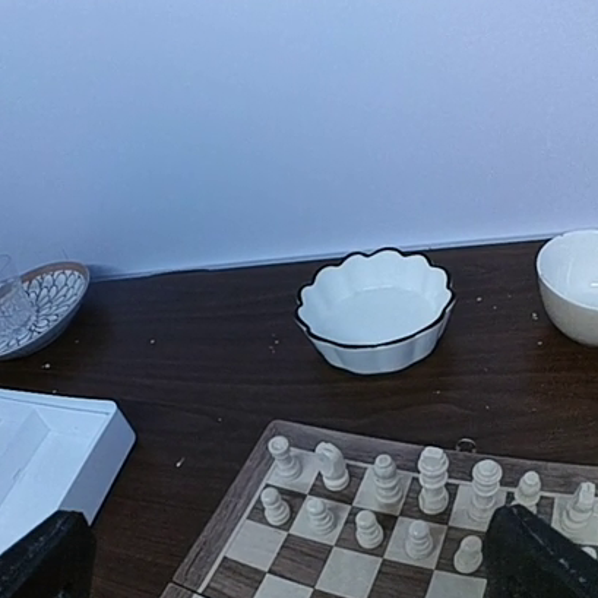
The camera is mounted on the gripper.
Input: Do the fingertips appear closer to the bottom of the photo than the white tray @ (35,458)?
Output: yes
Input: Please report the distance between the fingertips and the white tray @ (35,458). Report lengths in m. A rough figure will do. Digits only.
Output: 0.40
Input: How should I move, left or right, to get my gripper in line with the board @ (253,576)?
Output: left
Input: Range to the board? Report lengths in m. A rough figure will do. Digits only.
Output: 0.26
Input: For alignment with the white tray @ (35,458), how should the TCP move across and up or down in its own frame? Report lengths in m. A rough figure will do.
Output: left: 0.23; down: 0.23
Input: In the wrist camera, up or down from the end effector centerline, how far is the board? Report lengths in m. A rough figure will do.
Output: down: 0.18
